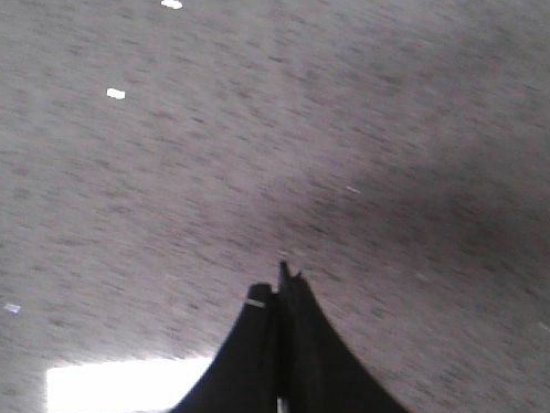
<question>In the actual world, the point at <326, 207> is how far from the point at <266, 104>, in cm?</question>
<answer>It's about 6.0 centimetres.</answer>
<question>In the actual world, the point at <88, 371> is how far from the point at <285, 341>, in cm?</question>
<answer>It's about 20.8 centimetres.</answer>
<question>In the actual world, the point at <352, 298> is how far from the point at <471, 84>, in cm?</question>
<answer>It's about 12.0 centimetres.</answer>
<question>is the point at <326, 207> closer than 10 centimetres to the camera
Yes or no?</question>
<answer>no</answer>
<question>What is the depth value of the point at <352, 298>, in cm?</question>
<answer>It's about 26.3 centimetres away.</answer>
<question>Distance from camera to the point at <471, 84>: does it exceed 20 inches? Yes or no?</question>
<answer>no</answer>
